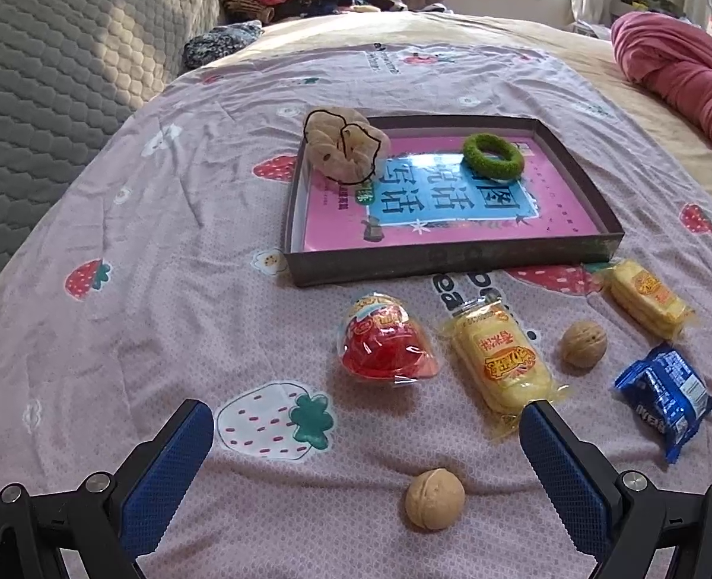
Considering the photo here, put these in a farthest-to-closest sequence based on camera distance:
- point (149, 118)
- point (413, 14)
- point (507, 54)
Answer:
1. point (413, 14)
2. point (507, 54)
3. point (149, 118)

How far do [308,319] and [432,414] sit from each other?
116 millimetres

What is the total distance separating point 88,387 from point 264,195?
0.859ft

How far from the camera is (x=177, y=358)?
0.813 ft

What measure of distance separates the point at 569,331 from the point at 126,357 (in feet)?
1.101

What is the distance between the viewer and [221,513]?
17.6 cm

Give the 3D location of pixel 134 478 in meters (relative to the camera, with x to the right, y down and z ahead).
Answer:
(-0.053, 0.044, 0.066)

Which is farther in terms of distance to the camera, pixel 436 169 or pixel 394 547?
pixel 436 169

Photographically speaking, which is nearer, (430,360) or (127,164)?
(430,360)

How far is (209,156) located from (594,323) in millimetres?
476

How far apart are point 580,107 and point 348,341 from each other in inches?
23.66

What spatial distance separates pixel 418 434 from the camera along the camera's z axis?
203 millimetres

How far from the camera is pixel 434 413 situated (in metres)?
0.213

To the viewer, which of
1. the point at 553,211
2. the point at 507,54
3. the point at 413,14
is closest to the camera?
the point at 553,211

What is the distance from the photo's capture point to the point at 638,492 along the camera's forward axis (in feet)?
0.181

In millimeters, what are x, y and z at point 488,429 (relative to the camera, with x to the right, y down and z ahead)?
(79, 84, 199)

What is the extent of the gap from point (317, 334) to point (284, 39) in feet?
3.759

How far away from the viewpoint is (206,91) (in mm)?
627

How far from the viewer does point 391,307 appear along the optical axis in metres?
0.212

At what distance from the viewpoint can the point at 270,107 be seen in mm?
518

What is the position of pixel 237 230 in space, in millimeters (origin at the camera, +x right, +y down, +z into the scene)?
(-118, -59, 347)

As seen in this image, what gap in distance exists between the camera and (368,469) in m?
0.192
